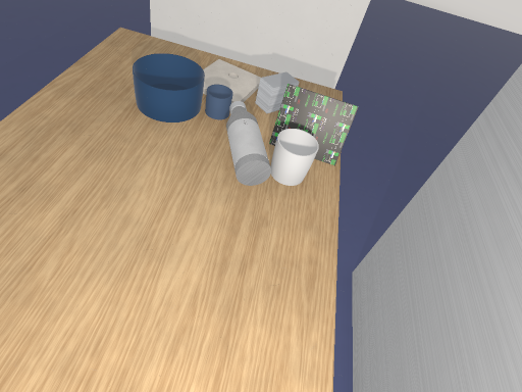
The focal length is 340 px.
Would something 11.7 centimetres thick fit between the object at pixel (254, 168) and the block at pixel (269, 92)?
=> no
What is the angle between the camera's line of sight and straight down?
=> roughly 43°
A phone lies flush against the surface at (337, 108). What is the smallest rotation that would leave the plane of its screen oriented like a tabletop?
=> roughly 64°
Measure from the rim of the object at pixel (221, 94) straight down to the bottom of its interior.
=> roughly 4.2 centimetres
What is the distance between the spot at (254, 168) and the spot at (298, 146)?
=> roughly 10.4 centimetres
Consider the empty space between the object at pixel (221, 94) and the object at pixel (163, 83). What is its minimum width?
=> roughly 0.6 centimetres
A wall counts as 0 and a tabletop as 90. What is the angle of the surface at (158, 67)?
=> roughly 1°
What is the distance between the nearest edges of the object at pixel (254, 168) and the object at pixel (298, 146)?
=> roughly 1.0 centimetres
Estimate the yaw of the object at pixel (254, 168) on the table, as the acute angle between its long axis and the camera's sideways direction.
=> roughly 79°
